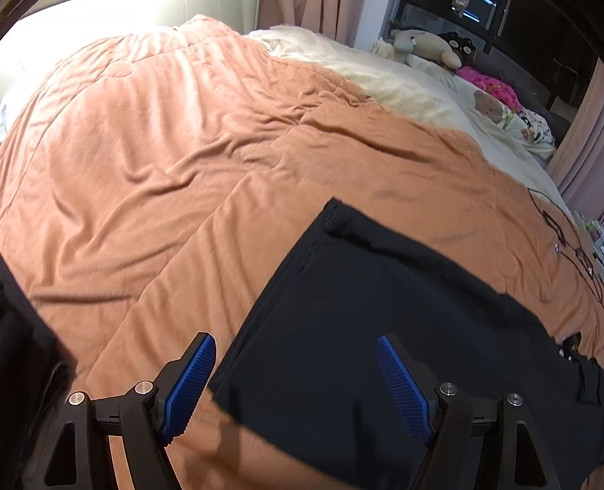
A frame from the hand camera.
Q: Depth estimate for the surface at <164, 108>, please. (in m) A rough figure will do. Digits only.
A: 0.31
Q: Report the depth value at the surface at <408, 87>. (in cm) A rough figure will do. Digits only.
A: 57
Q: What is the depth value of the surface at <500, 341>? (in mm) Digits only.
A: 200
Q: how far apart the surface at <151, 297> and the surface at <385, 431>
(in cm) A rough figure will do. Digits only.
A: 22
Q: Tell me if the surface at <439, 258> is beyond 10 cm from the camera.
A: yes
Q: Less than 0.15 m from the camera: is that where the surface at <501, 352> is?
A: no
